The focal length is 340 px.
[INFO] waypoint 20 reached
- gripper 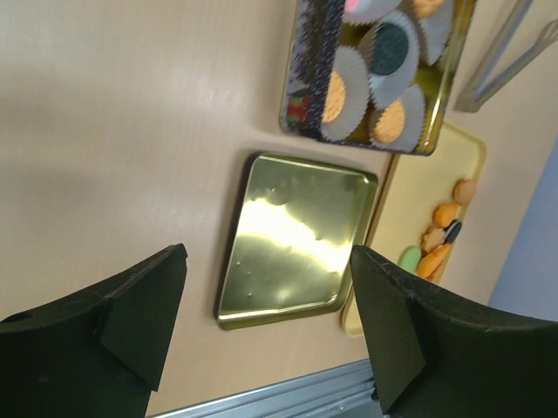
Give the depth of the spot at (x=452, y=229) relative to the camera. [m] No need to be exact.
0.52
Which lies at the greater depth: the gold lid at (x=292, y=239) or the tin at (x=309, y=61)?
gold lid
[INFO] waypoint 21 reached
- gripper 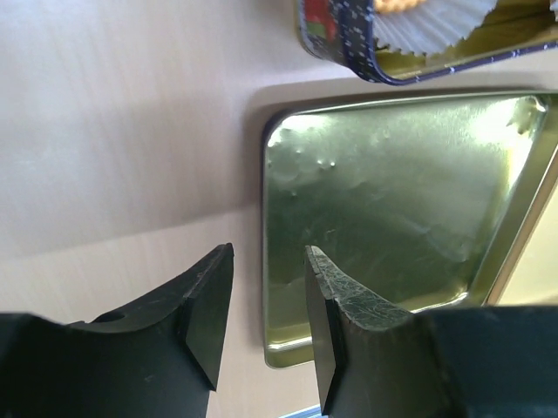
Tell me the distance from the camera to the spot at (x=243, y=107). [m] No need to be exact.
0.14
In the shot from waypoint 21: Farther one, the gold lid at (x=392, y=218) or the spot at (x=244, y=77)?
gold lid at (x=392, y=218)
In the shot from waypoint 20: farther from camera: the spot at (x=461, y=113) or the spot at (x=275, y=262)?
spot at (x=461, y=113)
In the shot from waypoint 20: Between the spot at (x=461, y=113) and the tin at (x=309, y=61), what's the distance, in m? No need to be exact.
0.31
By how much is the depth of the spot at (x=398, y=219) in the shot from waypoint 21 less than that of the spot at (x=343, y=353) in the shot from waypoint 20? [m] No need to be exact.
0.28
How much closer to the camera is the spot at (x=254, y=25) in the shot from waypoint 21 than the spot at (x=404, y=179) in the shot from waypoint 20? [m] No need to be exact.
0.31
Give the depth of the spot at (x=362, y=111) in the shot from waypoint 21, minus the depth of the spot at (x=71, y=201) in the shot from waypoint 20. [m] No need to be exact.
-0.07
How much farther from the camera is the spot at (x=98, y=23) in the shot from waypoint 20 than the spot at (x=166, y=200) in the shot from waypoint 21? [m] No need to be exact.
0.05
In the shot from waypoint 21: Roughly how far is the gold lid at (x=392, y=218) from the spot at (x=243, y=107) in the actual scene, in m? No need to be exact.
0.11
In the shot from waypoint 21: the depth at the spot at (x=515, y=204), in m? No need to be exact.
0.23
